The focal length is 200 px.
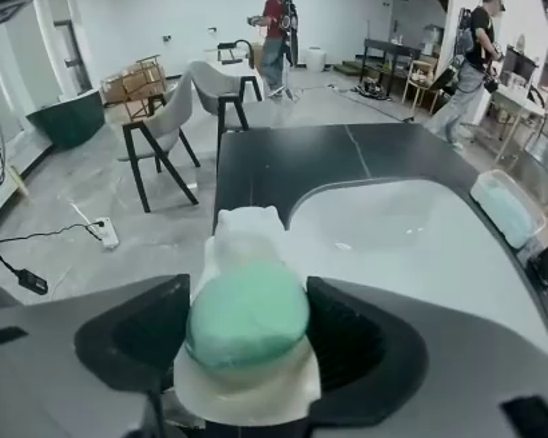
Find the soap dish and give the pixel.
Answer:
[246, 229]

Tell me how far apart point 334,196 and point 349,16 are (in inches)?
220.58

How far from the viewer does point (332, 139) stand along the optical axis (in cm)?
34.9

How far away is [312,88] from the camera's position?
9.599 feet

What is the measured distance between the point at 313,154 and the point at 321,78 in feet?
13.895

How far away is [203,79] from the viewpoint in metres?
0.984

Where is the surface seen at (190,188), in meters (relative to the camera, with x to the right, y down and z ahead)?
(-0.587, -0.201, 1.325)

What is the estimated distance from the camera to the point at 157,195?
1267 millimetres

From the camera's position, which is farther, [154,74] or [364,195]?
[154,74]

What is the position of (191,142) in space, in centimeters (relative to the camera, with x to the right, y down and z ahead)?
(-80.2, -73.8, 175.6)

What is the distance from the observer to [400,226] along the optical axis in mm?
317

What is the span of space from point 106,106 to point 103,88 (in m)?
0.350

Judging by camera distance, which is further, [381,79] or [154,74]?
[381,79]

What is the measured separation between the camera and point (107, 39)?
2.426 metres

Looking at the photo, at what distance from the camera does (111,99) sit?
260.8cm

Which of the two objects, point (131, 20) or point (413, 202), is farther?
point (131, 20)

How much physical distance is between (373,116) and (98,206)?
3031mm

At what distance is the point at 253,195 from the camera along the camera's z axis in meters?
0.271
